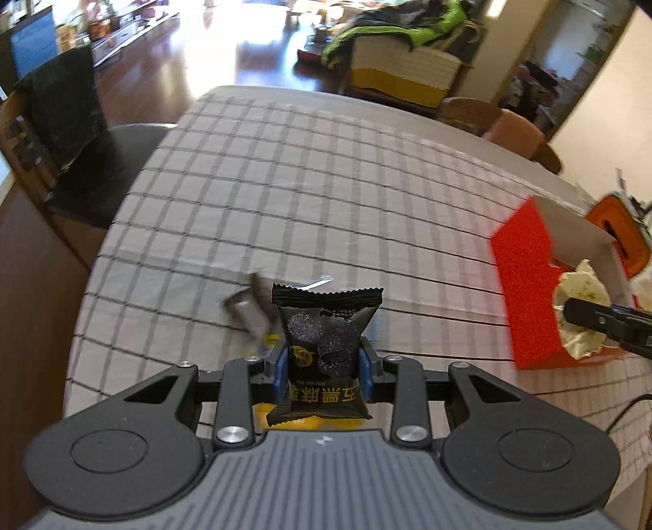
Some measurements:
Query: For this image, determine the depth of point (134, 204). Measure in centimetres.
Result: about 32.0cm
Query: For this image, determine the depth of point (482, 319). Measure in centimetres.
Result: about 34.4cm
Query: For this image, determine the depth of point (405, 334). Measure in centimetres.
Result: about 31.3cm
